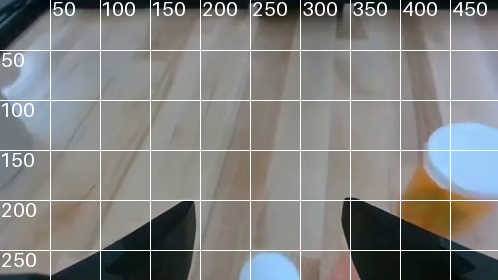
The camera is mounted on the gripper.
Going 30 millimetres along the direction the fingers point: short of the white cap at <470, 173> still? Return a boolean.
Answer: True
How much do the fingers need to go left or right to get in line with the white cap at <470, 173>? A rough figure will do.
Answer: Right: 107 millimetres
